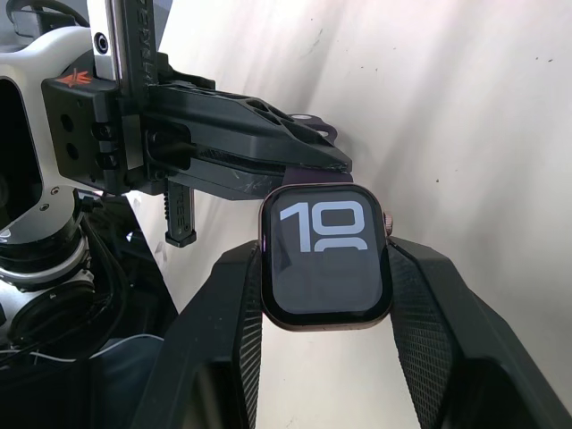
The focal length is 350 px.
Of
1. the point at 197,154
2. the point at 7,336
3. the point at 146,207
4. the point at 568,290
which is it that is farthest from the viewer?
the point at 146,207

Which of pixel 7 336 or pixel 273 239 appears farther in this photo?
pixel 7 336

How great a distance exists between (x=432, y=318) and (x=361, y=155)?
0.105 meters

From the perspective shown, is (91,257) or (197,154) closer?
(197,154)

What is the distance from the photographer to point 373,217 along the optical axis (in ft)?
0.308

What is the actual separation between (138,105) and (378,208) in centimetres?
8.2

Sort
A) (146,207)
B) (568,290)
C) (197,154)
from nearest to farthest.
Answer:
(568,290)
(197,154)
(146,207)

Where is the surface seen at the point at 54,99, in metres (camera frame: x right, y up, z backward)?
(-0.074, 0.037, -0.108)

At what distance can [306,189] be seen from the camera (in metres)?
0.096

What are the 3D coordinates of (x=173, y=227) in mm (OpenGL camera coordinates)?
(-52, -6, -160)

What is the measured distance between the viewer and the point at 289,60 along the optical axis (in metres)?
0.233

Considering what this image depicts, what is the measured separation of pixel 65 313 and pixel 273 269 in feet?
0.912

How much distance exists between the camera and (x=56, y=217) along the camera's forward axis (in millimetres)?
218

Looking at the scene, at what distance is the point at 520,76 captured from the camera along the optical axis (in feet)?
0.354

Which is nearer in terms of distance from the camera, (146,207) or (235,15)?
(235,15)

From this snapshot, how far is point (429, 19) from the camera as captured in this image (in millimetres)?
142

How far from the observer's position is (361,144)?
160 mm

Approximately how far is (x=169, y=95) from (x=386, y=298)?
8.8 centimetres

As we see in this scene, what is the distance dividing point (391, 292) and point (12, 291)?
0.970ft

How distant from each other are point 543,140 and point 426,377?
0.255ft

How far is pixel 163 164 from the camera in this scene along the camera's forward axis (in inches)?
4.77

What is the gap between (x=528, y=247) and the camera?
97mm

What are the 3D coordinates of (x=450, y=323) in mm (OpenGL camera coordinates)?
(28, -19, -60)
